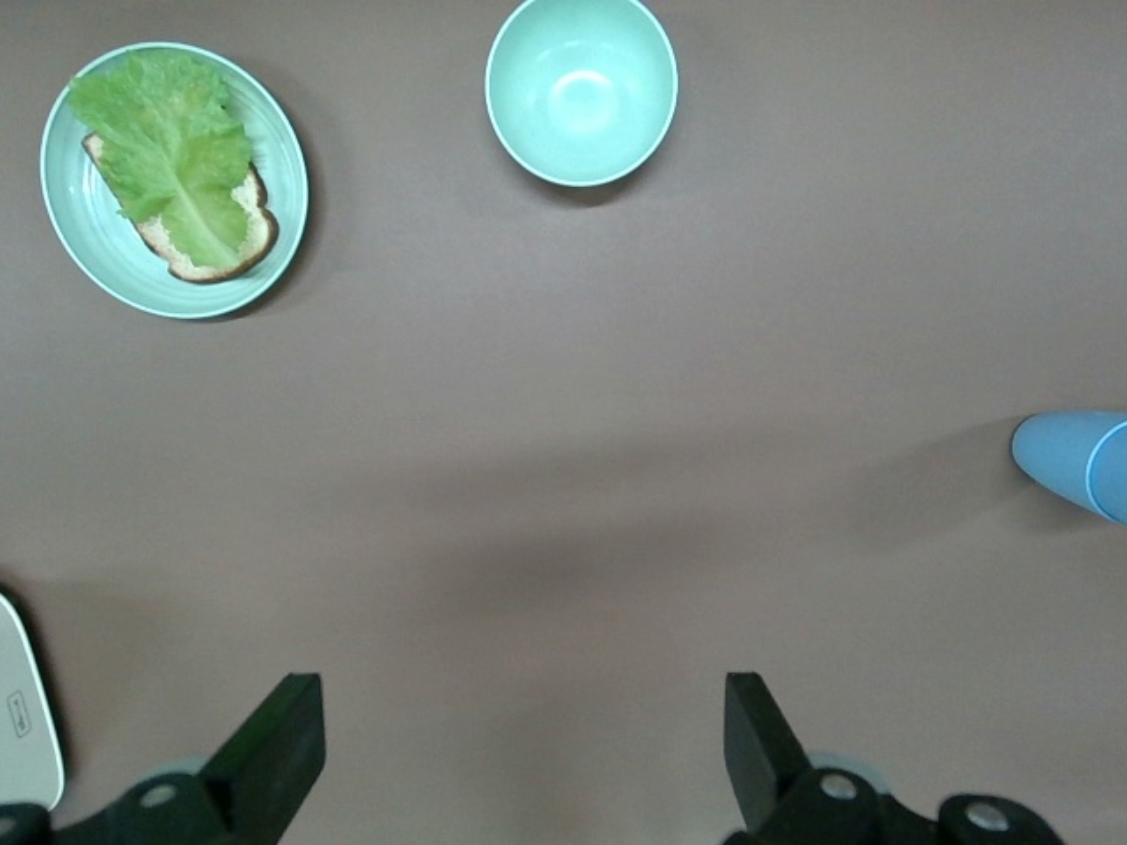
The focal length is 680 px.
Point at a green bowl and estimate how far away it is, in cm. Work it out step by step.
Location: (581, 71)
Edge pixels: (486, 93), (677, 93)
Size in the image = 677 - 486 = 191 px
Real size ≈ 13.7 cm
Distance from the camera = focal length · real size / size in the image = 680 · 13.7 / 191 = 48.8 cm
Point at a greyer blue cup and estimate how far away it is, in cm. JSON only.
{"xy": [1069, 449], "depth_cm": 50.0}
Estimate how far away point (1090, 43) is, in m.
0.522
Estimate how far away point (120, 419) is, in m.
0.569
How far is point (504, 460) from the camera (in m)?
0.576
